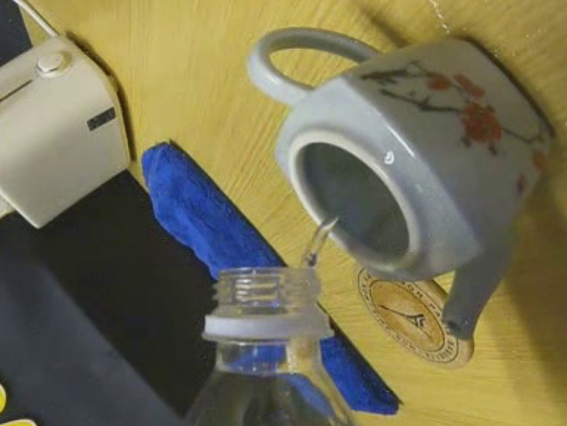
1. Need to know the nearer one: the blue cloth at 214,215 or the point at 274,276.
The point at 274,276.
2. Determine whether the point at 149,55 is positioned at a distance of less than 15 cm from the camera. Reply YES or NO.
NO.
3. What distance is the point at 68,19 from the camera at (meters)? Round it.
0.41 m.
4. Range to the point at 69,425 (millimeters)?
486 mm.
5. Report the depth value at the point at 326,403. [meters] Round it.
0.10 m.
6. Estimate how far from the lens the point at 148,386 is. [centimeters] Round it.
53 cm.
